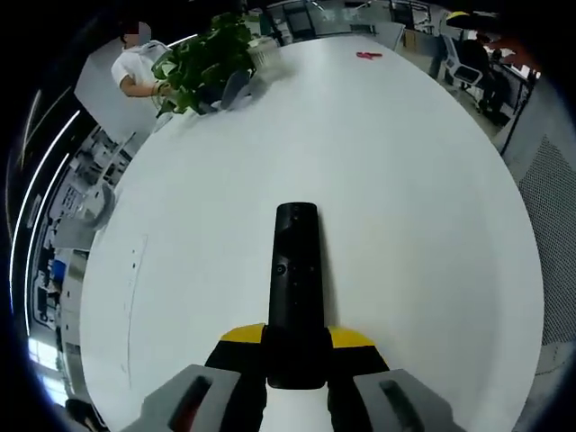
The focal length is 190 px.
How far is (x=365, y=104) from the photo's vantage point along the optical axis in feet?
0.737

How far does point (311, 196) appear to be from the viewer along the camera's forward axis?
7.29 inches

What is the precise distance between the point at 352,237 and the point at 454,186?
0.128 metres

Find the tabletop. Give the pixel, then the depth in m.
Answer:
(405, 206), 0.154 m

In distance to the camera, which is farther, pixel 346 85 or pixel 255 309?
pixel 346 85

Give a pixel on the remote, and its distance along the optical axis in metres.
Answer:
(296, 279), 0.120 metres

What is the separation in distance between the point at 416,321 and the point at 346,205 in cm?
12.0

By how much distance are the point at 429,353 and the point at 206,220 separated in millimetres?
270

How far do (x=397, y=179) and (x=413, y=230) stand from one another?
0.055 meters

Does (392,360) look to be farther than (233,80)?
No

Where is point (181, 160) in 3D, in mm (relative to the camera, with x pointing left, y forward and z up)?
(220, 301, 125)

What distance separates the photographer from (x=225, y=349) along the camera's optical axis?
70mm

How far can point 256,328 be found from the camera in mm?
93

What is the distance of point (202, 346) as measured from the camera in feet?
0.506

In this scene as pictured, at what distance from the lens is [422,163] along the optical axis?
0.164 metres

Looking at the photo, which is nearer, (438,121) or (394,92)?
(438,121)

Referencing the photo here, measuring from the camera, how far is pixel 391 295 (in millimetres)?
129

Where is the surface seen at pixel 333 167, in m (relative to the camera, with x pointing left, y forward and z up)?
(-0.039, 0.193, 0.062)

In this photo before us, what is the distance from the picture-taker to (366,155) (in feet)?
0.615
